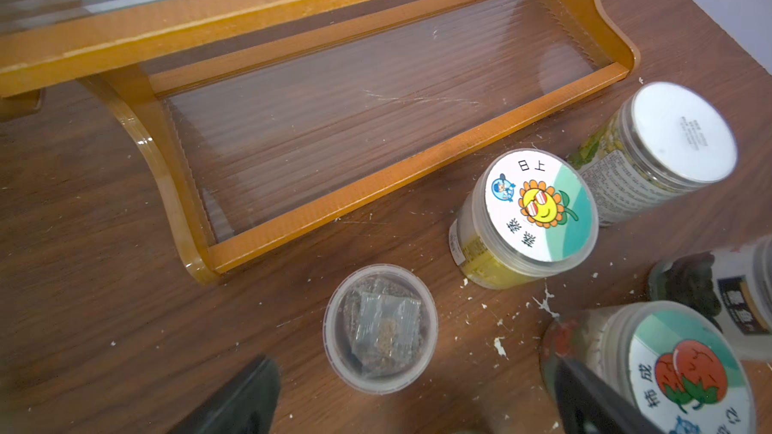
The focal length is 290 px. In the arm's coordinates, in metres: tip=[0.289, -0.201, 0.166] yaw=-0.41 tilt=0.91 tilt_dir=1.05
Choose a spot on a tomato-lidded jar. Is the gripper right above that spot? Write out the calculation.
Tomato-lidded jar: at (689, 370)
Spot straight below the gripper: (392, 353)
Error right in the image: about 0.169 m
Error up in the image: about -0.010 m
Image right, in the arm's axes = (cos(yaw), sin(yaw)) = (cos(-0.41), sin(-0.41)) = (0.917, -0.399)
Image up, in the arm's axes = (-sin(yaw), cos(yaw)) = (0.399, 0.917)
Move = error right * image right + error up * image up = 0.169 * (0.917, -0.399) + (-0.010) * (0.399, 0.917) = (0.151, -0.077) m
Goal = tip + move = (0.289, -0.201) + (0.151, -0.077) = (0.440, -0.278) m
Distance to move = sqrt(0.151^2 + (-0.077)^2) = 0.169 m
Lined up (within 0.02 m)? 0.169 >= 0.02, so no
